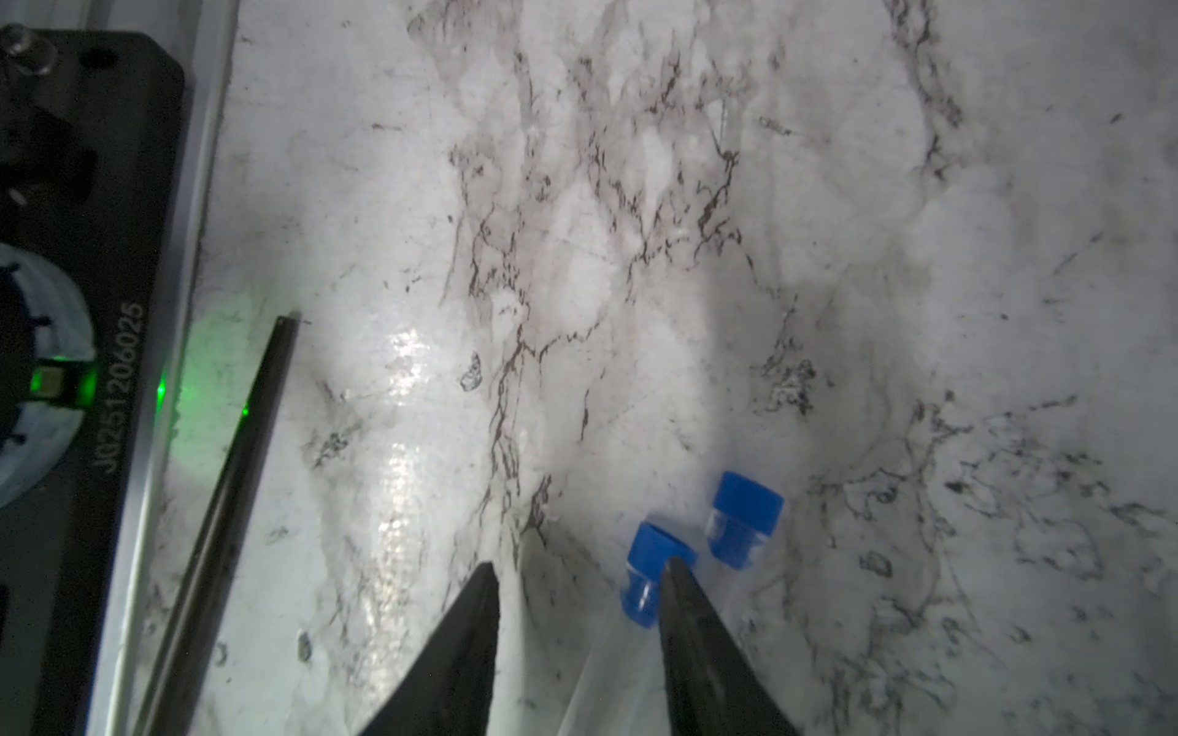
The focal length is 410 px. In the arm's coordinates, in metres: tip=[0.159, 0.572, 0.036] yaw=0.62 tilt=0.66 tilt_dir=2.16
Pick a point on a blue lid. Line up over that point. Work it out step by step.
Blue lid: pixel (746, 499)
Where the gripper would land: (565, 563)
Gap right in the image ≈ 0.049 m
Gap up in the image ≈ 0.017 m
Image right, in the arm's axes = (cos(yaw), sin(yaw)) = (cos(0.62), sin(0.62)) = (0.814, 0.581)
Image up, in the arm's axes = (-sin(yaw), cos(yaw)) = (-0.581, 0.814)
Move = gap right × image right + gap up × image up = 0.049 × (0.814, 0.581) + 0.017 × (-0.581, 0.814) = (0.030, 0.042) m
Target = tip + move = (0.159, 0.572) + (0.030, 0.042) = (0.189, 0.614) m
Length of the move = √(0.030² + 0.042²) = 0.052 m
Lined up before moving (within 0.02 m)? 0.052 ≥ 0.02, so no
